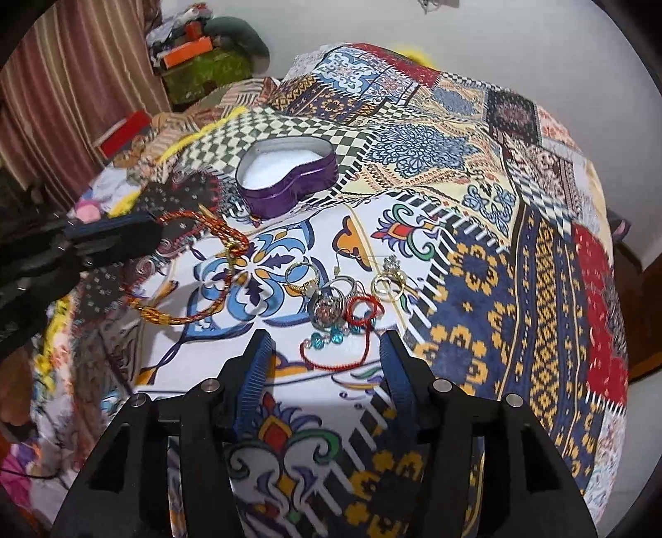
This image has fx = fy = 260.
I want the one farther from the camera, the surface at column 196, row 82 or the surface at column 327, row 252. The surface at column 196, row 82.
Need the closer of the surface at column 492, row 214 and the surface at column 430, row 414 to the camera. The surface at column 430, row 414.
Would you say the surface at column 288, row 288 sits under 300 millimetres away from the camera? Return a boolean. True
